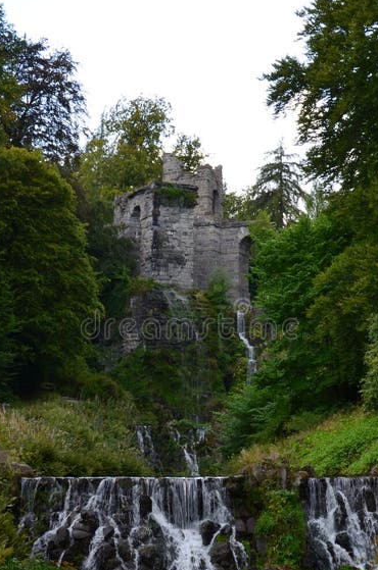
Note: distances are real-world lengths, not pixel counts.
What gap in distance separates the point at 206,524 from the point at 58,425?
7100 millimetres

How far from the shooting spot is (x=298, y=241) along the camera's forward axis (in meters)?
22.0

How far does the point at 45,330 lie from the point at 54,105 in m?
11.9

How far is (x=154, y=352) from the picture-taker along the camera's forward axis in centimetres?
3431

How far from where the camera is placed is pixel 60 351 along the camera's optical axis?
91.5ft

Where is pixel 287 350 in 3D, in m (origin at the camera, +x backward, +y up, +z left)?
(-21.55, -1.61, -2.43)

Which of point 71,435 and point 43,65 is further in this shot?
point 43,65

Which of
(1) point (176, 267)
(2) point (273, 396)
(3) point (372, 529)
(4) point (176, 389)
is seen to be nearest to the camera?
(3) point (372, 529)

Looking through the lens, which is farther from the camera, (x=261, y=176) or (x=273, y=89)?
(x=261, y=176)

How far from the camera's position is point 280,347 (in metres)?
21.3

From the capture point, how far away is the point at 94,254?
3820 centimetres

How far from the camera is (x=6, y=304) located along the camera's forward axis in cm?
2654

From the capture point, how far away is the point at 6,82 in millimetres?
23948

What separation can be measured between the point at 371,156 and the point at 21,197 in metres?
13.2

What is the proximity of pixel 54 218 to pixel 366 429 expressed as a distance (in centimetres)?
1582

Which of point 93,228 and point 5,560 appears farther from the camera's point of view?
point 93,228

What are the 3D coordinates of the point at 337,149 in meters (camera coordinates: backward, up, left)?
(-20.16, 3.10, -3.40)

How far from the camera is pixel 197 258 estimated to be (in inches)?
1650

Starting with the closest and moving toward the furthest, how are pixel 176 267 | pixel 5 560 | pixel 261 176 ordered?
pixel 5 560, pixel 176 267, pixel 261 176

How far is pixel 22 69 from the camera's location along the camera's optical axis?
1384 inches

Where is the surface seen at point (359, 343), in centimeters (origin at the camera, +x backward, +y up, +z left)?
(-1899, -127, -370)

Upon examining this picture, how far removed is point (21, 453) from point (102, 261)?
22.2m

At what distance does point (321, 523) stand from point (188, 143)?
40237mm
